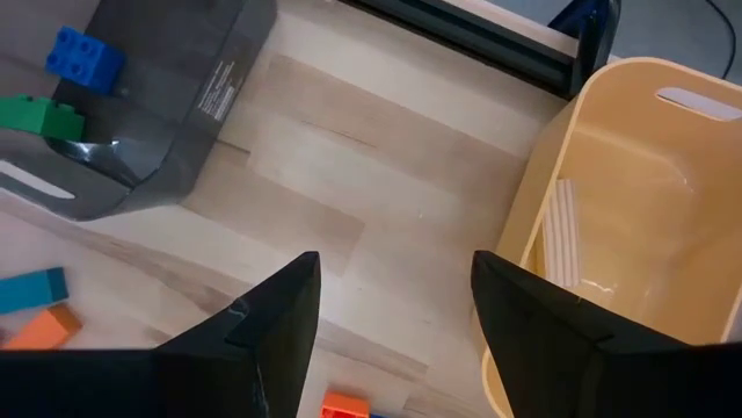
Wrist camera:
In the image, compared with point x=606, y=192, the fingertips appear lower.
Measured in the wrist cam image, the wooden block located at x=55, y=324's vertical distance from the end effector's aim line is 4 inches down.
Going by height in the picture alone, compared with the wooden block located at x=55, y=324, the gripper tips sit higher.
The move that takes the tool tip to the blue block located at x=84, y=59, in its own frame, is 8 inches left, 2 inches up and 7 inches forward.
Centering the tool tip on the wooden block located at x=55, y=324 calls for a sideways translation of 9 inches left.
